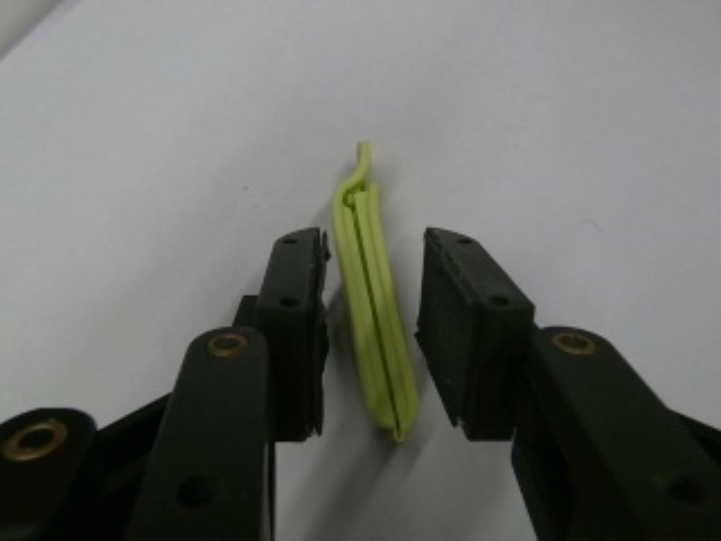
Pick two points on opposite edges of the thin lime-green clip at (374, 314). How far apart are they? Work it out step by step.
Physical span ≈ 5.9 cm
Edge pixels: (349, 179), (398, 440)
Apparent span = √((398 − 349)² + (440 − 179)²) = 266 px
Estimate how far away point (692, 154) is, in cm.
12.8
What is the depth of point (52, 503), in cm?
4.5
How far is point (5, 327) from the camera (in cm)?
11.5
